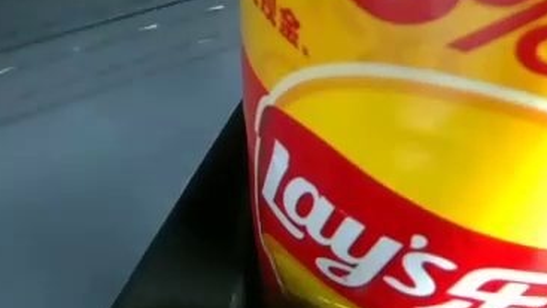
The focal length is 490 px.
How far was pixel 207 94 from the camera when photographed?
341mm

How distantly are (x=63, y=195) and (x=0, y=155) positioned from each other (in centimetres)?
4.4

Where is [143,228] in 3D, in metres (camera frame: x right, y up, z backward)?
(-0.070, -0.041, -0.286)

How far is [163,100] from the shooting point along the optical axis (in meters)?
0.334

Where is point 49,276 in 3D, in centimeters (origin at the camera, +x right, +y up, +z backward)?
(-11.1, -6.1, -26.7)

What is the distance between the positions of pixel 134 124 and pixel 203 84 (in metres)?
0.054

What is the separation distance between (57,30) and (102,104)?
2.10 inches

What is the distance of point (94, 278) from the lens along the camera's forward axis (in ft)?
0.883

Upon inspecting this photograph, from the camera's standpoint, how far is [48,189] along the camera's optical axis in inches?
11.48

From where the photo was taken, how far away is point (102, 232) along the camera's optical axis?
0.282 m

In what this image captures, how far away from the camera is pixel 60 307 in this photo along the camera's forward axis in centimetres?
26.0

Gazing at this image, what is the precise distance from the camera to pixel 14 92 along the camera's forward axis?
1.027 feet

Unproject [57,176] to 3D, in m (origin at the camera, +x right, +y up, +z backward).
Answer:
(-0.120, -0.012, -0.296)

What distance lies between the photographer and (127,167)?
304mm

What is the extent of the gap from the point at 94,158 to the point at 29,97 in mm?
60

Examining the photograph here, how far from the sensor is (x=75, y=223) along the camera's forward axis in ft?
0.929
